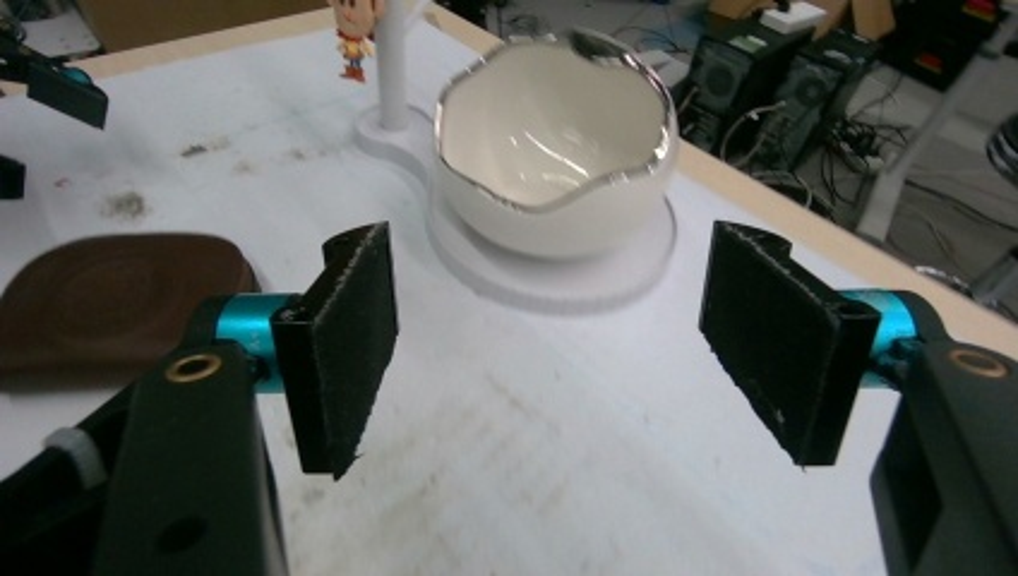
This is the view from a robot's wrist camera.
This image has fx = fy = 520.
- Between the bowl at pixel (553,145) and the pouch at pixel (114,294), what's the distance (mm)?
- 250 mm
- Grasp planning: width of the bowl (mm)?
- 125 mm
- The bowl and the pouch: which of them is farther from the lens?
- the bowl
